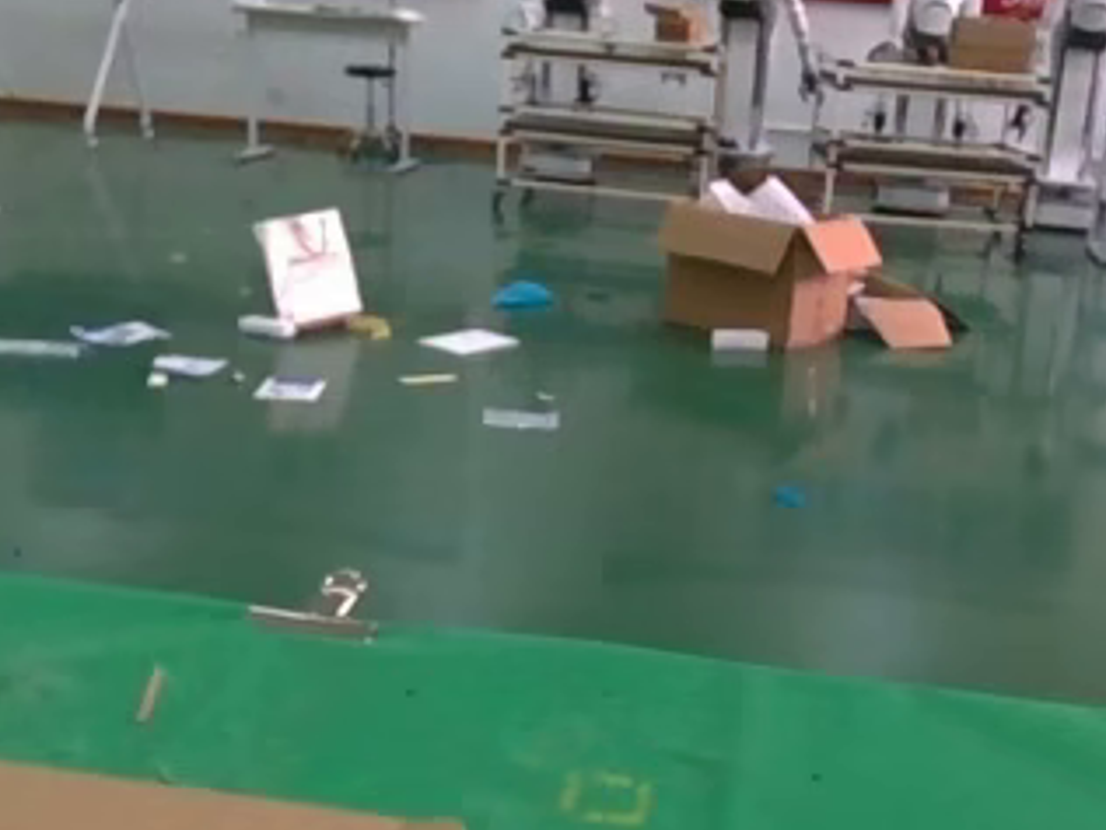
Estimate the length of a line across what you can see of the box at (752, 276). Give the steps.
True size: about 58.7 cm
Edge pixels: (666, 269), (851, 286)
Size in the image = sqrt((851 - 666)^2 + (286 - 269)^2) = 186 px
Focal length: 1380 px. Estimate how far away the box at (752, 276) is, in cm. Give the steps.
Distance from the camera = focal length * true size / size in the image = 1380 * 58.7 / 186 = 435.5 cm
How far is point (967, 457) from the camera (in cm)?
364.3
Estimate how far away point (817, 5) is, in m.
5.699
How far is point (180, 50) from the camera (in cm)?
600.0
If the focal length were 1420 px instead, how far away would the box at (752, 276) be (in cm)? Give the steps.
Distance from the camera = focal length * true size / size in the image = 1420 * 58.7 / 186 = 448.1 cm
